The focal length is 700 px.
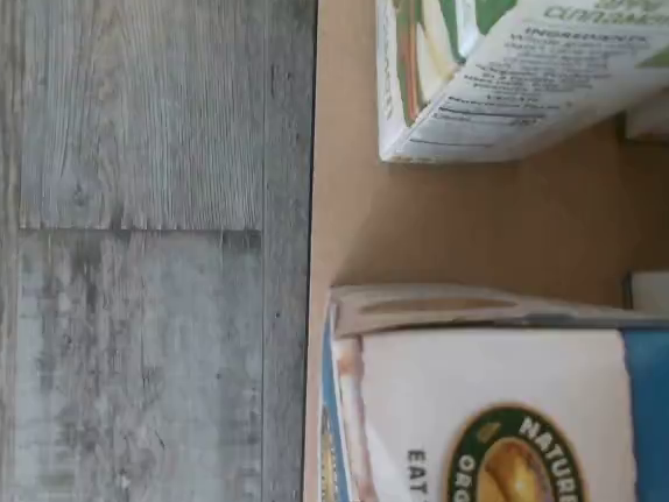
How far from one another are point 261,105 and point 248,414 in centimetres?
17.3

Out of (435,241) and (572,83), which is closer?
(572,83)

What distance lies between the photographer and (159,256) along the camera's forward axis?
0.392 metres

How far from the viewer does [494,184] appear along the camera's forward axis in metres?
0.318

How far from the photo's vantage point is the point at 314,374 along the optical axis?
0.313 m

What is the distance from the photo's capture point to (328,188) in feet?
1.040

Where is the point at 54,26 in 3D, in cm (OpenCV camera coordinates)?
(-15.5, -12.5, 39.7)

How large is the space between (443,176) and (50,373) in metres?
0.238

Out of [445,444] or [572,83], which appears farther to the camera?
[572,83]

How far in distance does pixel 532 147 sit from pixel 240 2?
205 mm

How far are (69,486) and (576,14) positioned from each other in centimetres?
36.0

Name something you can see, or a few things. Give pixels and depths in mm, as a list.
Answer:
- tan shelf board (452,224): 316 mm

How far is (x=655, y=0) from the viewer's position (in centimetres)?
12.4

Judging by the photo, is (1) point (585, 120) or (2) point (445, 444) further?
(1) point (585, 120)

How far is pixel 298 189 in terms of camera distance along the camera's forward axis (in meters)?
0.396

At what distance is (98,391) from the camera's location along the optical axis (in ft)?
1.272

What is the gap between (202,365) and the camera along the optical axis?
0.390 metres

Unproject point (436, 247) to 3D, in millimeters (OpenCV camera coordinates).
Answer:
(46, -2, 315)
